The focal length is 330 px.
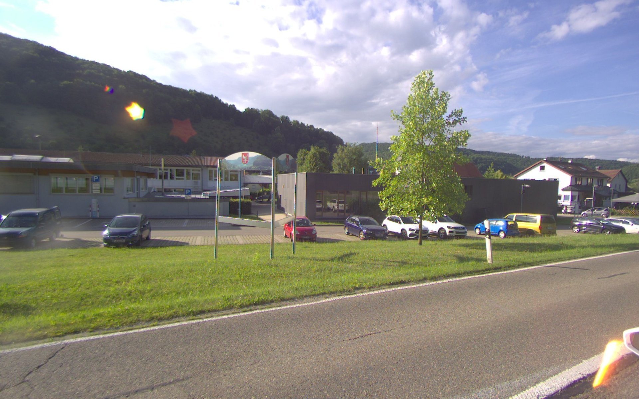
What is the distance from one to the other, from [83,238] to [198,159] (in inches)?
1343

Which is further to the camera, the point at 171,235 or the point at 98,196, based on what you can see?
the point at 98,196

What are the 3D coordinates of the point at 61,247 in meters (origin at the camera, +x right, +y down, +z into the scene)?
(-12.22, 2.06, 15.38)

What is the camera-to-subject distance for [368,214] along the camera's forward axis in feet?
114

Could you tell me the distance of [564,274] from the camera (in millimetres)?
6947

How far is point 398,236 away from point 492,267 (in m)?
14.5

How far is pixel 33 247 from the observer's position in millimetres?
15214

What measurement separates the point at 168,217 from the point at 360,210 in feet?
62.7

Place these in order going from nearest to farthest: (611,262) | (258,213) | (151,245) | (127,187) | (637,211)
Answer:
(611,262)
(151,245)
(127,187)
(258,213)
(637,211)

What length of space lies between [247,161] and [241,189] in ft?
115

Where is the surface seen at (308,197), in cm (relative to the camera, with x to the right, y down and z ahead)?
(-142, -51, 3421)

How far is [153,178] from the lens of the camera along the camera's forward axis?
47.4m

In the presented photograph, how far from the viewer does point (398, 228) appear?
24.0 metres

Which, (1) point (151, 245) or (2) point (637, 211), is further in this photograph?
(2) point (637, 211)

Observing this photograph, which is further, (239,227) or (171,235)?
(239,227)

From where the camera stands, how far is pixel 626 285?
606cm

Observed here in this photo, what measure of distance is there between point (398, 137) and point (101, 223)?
24.0 metres

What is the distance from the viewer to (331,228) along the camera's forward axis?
27.3m

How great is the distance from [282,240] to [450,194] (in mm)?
9585

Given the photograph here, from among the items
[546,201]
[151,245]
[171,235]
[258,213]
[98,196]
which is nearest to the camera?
[151,245]

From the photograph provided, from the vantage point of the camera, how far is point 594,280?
6389 mm

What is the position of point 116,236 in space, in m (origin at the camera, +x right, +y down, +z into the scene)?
(-10.45, 1.70, 16.70)

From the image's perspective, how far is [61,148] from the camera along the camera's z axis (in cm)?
5015
